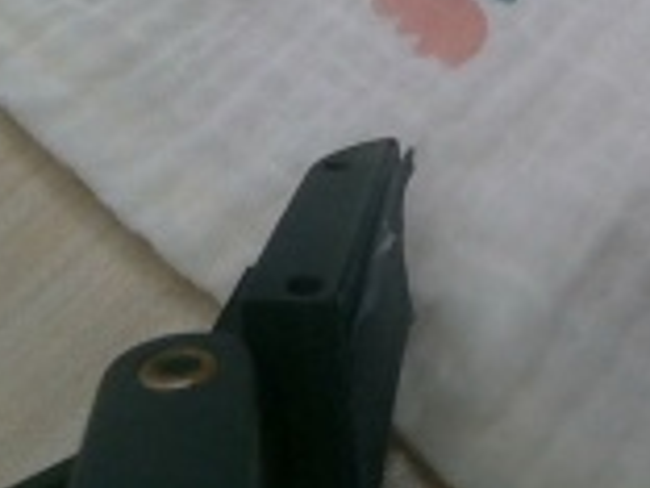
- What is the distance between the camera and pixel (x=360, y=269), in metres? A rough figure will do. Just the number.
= 0.08
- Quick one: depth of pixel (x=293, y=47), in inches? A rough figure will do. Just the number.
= 5
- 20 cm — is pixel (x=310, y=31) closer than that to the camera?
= Yes
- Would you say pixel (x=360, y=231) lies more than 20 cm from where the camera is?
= No
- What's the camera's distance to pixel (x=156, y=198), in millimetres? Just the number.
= 125
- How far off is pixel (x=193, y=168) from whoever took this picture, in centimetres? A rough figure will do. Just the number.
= 13
